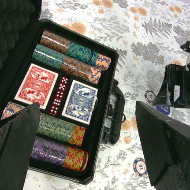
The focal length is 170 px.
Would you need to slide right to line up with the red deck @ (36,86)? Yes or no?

No.

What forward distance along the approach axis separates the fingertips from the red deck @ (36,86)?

Around 15.6 cm.

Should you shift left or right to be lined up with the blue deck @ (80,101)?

Left.

